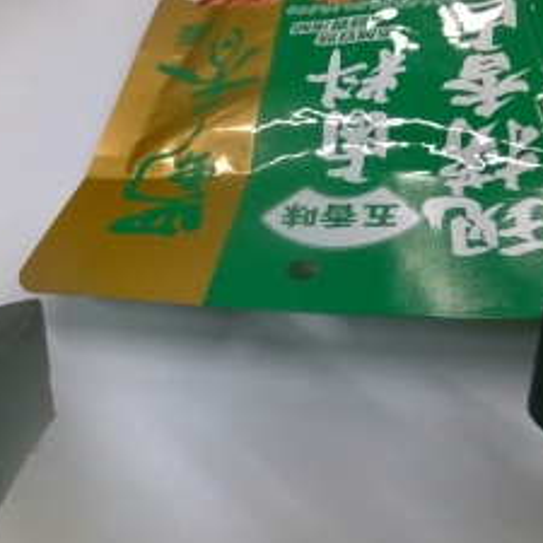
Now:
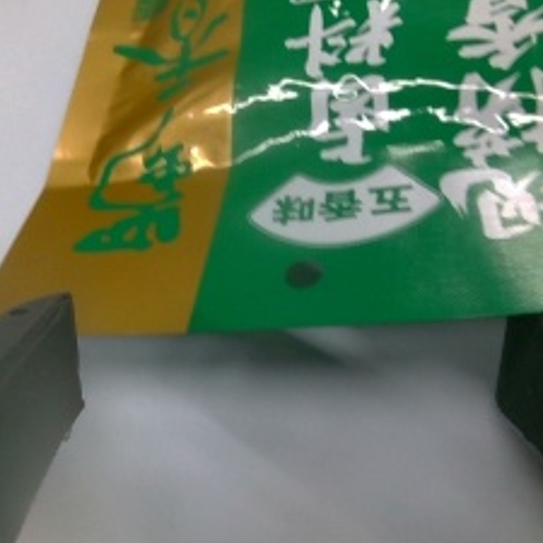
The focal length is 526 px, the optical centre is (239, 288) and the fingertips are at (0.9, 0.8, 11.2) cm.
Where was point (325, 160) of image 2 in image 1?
[330, 177]
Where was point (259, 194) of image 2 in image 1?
[271, 200]
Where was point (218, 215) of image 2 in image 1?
[235, 214]
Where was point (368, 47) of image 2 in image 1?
[376, 87]
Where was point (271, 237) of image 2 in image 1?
[278, 236]
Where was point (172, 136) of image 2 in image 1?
[202, 145]
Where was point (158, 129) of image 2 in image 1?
[190, 137]
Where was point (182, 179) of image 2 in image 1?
[207, 181]
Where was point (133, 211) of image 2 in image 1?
[163, 203]
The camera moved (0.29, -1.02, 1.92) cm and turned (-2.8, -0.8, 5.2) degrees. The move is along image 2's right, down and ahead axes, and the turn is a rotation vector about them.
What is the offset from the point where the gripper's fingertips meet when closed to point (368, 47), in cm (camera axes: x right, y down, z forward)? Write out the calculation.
Match in image 1: (376, 87)
Lens distortion: small
With the camera's turn undone = (376, 87) rotated by (2.8, 0.8, -5.2) degrees = (366, 44)
Parallax in y = 44 - 47 = -3 px, too small to triangulate
Depth by eye ≈ 13.2 cm
Right of the camera = (x - centre x) · depth / focal length = (368 - 239) · 13.2 / 526 = 3.2 cm
Down from the camera = (y - centre y) · depth / focal length = (47 - 288) · 13.2 / 526 = -6.0 cm
Offset = (right, down, depth) - fingertips = (3.2, -6.0, 13.2) - (0.9, 0.8, 11.2) = (2.3, -6.8, 2.0) cm
Between the fingers? no
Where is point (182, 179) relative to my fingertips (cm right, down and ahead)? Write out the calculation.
Match in image 1: (207, 181)
Lens distortion: small
With the camera's turn undone = (207, 181) rotated by (2.8, 0.8, -5.2) degrees = (203, 157)
Parallax in y = 157 - 179 = -22 px
Pixels from centre = 157 - 288 = -131 px
Depth = (focal length · move down - pixels from centre · move ahead) / parallax = (526 · (-1.02) - (-131) · 1.92) / (-22) = (-536.52 - (-251.52)) / (-22) = -285 / (-22) = 13.0 cm
Right of the camera = (x - centre x) · depth / focal length = (182 - 239) · 13.0 / 526 = -1.4 cm
Down from the camera = (y - centre y) · depth / focal length = (179 - 288) · 13.0 / 526 = -2.7 cm
Offset = (right, down, depth) - fingertips = (-1.4, -2.7, 13.0) - (0.9, 0.8, 11.2) = (-2.3, -3.5, 1.8) cm
Between the fingers? no
